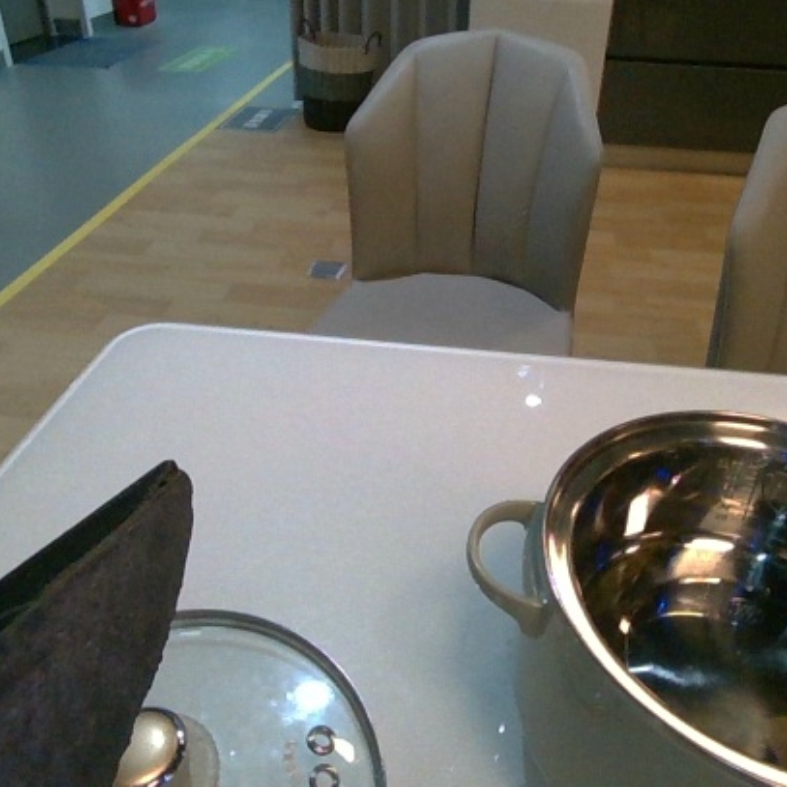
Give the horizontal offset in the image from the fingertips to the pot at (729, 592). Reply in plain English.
Probably 0.170 m to the right.
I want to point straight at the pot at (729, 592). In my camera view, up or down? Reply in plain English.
Needs to go down.
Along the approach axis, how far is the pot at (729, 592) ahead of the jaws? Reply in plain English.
0.247 m more.
